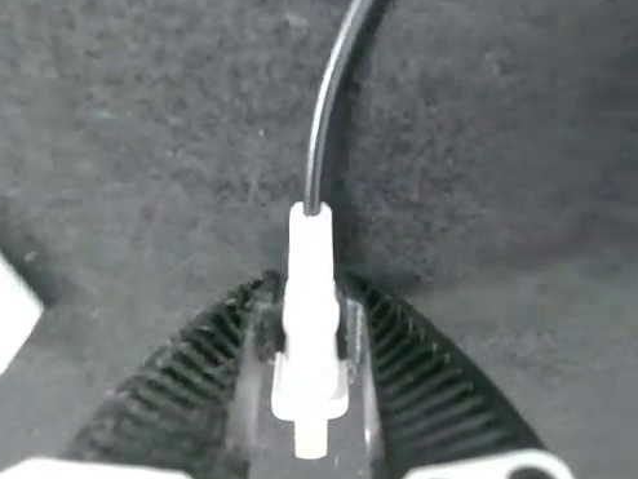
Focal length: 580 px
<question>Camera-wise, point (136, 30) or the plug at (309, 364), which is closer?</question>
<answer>It looks like point (136, 30) is nearer.</answer>
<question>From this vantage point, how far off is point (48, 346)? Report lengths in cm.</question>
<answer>Estimated at 15.2 centimetres.</answer>
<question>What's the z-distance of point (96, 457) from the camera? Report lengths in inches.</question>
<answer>Somewhere near 3.3 inches.</answer>
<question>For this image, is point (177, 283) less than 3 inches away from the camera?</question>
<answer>No</answer>
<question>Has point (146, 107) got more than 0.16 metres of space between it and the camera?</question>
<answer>No</answer>
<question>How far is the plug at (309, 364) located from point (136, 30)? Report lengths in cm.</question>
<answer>The distance is about 6.9 centimetres.</answer>
